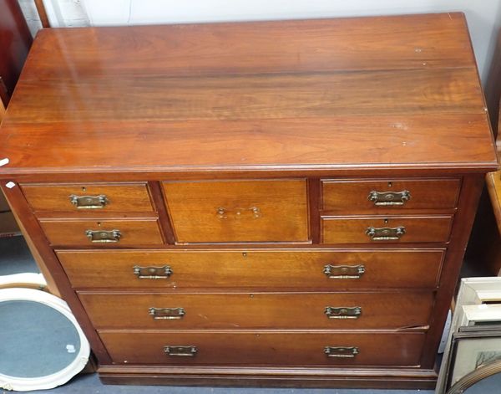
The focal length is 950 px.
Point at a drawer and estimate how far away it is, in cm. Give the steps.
Location: (257, 269)
Edge pixels: (63, 266), (441, 266)
Apparent size = 441 - 63 = 378 px
Actual size ≈ 104.0 cm
Distance = focal length · actual size / apparent size = 950 · 104.0 / 378 = 261.4 cm
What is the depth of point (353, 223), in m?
2.466
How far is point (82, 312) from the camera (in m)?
2.836
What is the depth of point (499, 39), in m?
2.719
